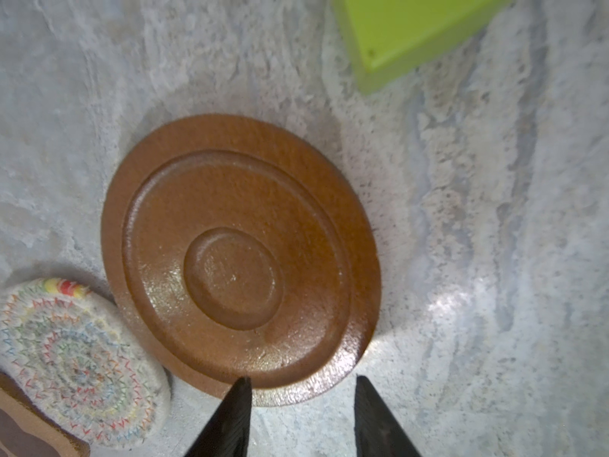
The in-plane displacement between the gripper axis and the lime green block at [412, 35] amounts to 2.1 cm to the right and 9.9 cm up.
